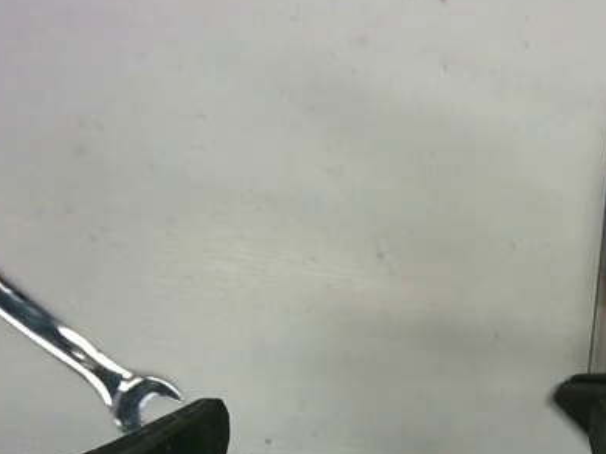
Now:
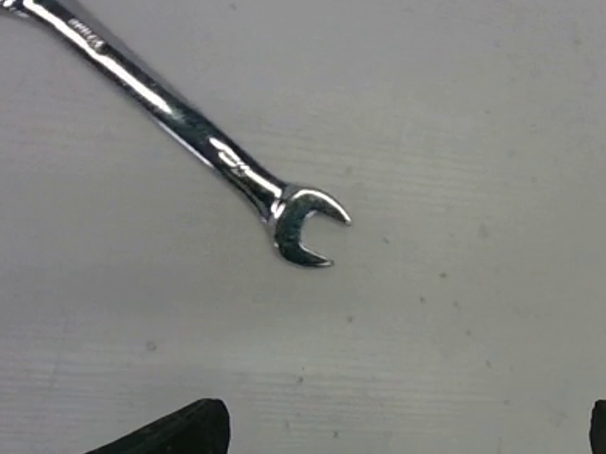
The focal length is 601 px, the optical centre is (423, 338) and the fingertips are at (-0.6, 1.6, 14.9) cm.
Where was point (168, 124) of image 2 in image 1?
[27, 327]
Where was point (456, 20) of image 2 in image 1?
[279, 244]
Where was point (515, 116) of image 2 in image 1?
[330, 313]
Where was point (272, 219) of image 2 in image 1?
[114, 400]
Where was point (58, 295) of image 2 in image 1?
out of view
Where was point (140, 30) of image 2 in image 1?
[11, 257]
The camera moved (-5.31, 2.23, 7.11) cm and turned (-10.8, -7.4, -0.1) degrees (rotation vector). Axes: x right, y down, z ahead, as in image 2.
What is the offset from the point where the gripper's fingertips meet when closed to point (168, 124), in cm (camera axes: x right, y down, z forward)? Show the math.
Match in image 1: (27, 327)
Lens distortion: small
With the camera's turn undone = (27, 327) rotated by (10.8, 7.4, 0.1) degrees = (124, 216)
Parallax in y = 216 - 124 = 92 px
Pixels from centre = 216 - 338 = -122 px
Depth = (focal length · move down - pixels from centre · move ahead) / parallax = (601 · 2.23 - (-122) · 7.11) / 92 = (1340.23 - (-867.42)) / 92 = 2207.65 / 92 = 24.0 cm
Right of the camera = (x - centre x) · depth / focal length = (168 - 423) · 24.0 / 601 = -10.2 cm
Down from the camera = (y - centre y) · depth / focal length = (124 - 338) · 24.0 / 601 = -8.5 cm
Offset = (right, down, depth) - fingertips = (-10.2, -8.5, 24.0) - (-0.6, 1.6, 14.9) = (-9.6, -10.1, 9.1) cm
Between the fingers? no
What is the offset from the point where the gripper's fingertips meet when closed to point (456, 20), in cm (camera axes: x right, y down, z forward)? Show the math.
Match in image 1: (279, 244)
Lens distortion: small
With the camera's turn undone = (279, 244) rotated by (10.8, 7.4, 0.1) degrees = (355, 126)
Parallax in y = 126 - 20 = 106 px
Pixels from centre = 126 - 338 = -212 px
Depth = (focal length · move down - pixels from centre · move ahead) / parallax = (601 · 2.23 - (-212) · 7.11) / 106 = (1340.23 - (-1507.32)) / 106 = 2847.55 / 106 = 26.9 cm
Right of the camera = (x - centre x) · depth / focal length = (456 - 423) · 26.9 / 601 = 1.5 cm
Down from the camera = (y - centre y) · depth / focal length = (20 - 338) · 26.9 / 601 = -14.2 cm
Offset = (right, down, depth) - fingertips = (1.5, -14.2, 26.9) - (-0.6, 1.6, 14.9) = (2.1, -15.8, 12.0) cm
Between the fingers? no
